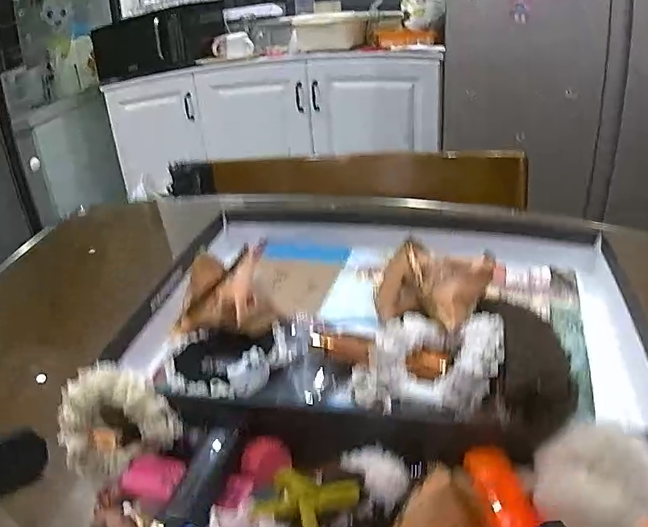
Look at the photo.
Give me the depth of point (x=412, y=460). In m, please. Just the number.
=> 0.206
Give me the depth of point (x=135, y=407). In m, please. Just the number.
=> 0.214
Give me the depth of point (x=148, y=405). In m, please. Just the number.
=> 0.216
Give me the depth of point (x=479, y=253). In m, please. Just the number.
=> 0.369
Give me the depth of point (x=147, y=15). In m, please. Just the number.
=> 1.619
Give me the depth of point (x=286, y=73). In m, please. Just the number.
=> 1.634
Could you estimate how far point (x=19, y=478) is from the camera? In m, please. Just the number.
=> 0.123
